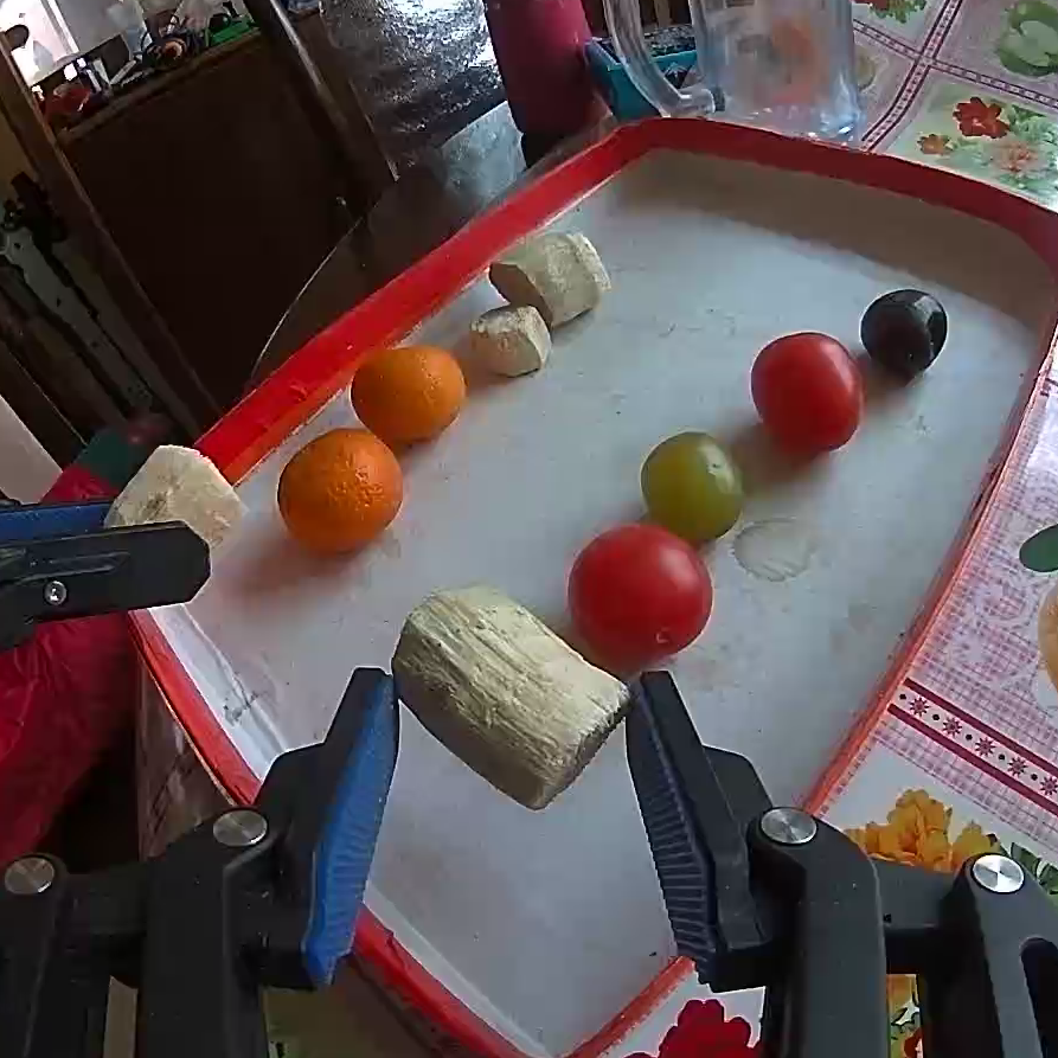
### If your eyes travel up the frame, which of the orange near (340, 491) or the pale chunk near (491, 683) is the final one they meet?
The orange

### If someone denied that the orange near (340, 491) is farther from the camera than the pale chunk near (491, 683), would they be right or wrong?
Wrong

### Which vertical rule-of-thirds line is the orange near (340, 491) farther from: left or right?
Right

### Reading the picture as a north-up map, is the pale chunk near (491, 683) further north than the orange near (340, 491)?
No

